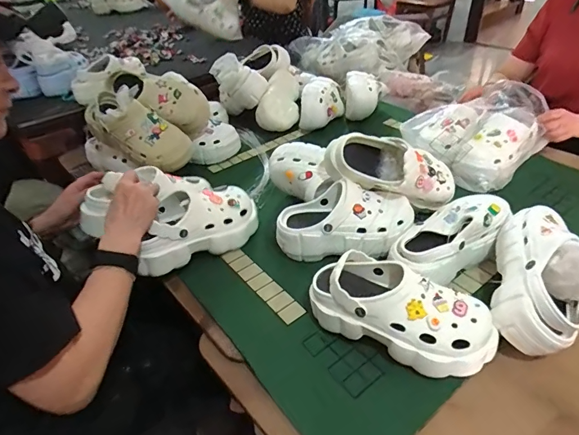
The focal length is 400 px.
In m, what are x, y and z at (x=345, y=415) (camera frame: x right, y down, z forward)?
(0.073, 0.256, 0.522)

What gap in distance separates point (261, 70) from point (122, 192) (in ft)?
2.327

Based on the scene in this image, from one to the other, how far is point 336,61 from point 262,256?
3.257 feet

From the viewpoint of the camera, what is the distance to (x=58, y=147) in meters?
1.194

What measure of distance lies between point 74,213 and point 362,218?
54.5 centimetres

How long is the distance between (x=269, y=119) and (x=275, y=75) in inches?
6.37

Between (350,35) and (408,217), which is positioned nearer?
(408,217)

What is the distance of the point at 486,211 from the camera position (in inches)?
26.25

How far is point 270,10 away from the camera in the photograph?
1.735m

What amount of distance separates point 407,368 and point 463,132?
580 millimetres

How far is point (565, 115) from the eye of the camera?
2.974 feet

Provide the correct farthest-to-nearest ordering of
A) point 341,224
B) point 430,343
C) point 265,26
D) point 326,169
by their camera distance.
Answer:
point 265,26 > point 326,169 > point 341,224 > point 430,343

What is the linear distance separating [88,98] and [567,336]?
1.172 metres

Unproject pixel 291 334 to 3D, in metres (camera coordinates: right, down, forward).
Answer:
(0.003, 0.180, 0.619)

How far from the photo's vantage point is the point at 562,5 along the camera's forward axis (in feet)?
3.443

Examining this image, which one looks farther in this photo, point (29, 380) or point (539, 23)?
point (539, 23)

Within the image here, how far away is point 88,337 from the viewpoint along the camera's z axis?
0.514 meters

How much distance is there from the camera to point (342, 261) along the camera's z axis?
60.3 cm

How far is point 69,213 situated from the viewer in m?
0.773

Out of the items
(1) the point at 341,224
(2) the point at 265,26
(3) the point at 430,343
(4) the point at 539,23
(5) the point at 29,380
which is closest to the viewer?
(5) the point at 29,380

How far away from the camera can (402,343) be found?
548 millimetres

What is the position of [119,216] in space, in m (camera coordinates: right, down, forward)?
(-0.264, -0.002, 0.624)

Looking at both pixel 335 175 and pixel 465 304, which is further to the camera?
pixel 335 175
